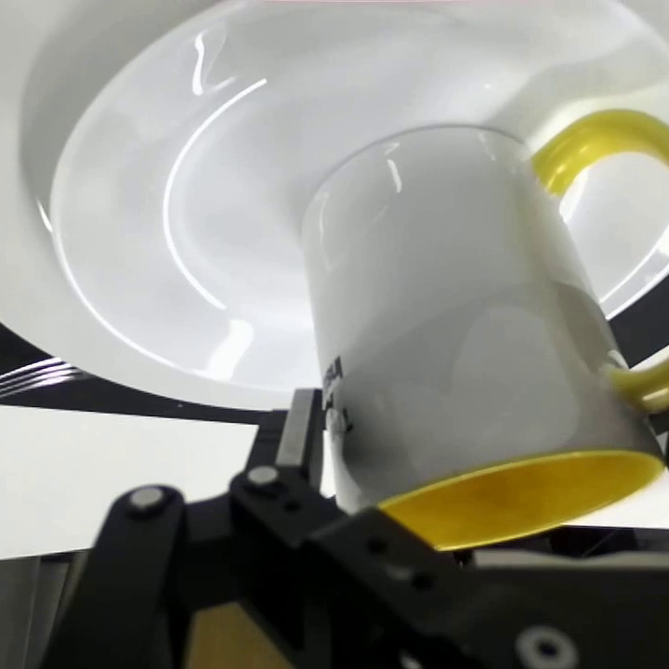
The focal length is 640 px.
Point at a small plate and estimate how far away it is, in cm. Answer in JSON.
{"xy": [277, 85], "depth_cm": 15.5}
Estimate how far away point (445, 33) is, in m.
0.145
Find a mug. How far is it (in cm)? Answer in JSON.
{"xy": [487, 402], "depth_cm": 13.9}
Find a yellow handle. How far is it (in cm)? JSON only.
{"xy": [615, 131], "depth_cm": 16.4}
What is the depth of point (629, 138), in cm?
16.2
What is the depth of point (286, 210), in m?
0.198
